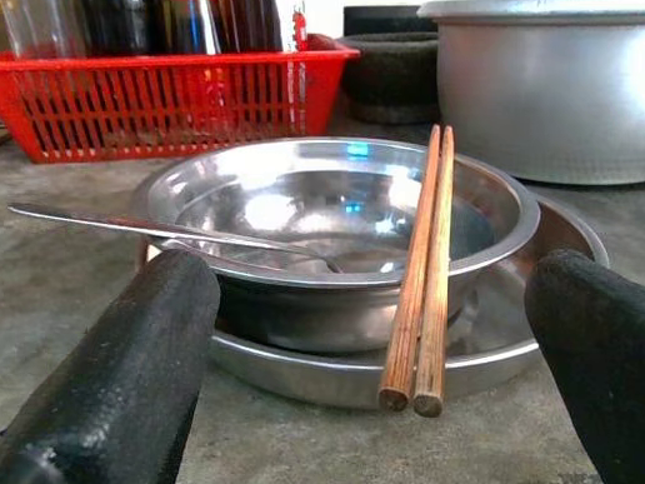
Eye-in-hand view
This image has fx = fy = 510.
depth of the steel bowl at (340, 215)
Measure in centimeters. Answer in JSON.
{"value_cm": 25.4}
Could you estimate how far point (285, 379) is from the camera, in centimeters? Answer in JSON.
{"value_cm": 15.1}
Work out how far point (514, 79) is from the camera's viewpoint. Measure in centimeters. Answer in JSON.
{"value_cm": 32.6}
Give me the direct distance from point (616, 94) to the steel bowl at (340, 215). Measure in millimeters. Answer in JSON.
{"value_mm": 194}
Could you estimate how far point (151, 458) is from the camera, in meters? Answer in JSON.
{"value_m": 0.064}
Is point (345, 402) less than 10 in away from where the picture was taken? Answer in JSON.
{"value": true}
